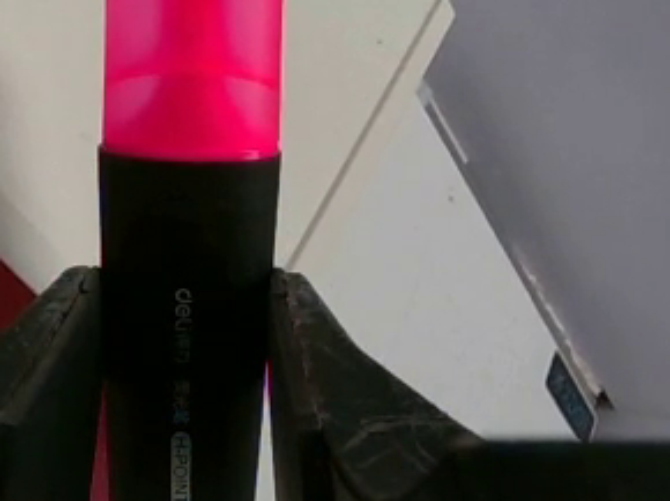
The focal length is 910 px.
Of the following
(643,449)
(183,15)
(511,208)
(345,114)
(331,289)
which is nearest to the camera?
(643,449)

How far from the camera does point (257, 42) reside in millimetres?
128

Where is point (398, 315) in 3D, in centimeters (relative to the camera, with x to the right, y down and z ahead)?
(3.8, 3.9, 58.0)

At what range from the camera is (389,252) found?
57.1 centimetres

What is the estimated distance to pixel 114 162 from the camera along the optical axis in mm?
129

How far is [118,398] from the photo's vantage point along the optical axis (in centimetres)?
14.0

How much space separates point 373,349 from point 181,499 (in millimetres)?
417

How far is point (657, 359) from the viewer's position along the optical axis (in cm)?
78.4

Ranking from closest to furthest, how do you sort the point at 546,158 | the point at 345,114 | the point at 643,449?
the point at 643,449
the point at 345,114
the point at 546,158

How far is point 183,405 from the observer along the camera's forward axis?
14.0cm

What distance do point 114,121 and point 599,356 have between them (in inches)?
29.17

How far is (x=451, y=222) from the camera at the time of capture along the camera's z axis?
2.074ft

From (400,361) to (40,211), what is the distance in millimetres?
420

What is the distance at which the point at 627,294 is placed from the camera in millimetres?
727

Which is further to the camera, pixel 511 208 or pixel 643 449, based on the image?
pixel 511 208

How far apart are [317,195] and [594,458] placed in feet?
0.713

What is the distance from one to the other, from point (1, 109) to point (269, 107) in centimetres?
6.7

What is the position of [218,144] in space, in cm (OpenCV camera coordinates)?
(-1.7, -1.5, 12.8)

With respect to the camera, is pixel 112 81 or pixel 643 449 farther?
pixel 112 81

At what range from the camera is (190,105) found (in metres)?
0.125

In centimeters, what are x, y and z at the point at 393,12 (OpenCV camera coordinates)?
(1.8, -7.3, 27.9)

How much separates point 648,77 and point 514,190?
0.154 m
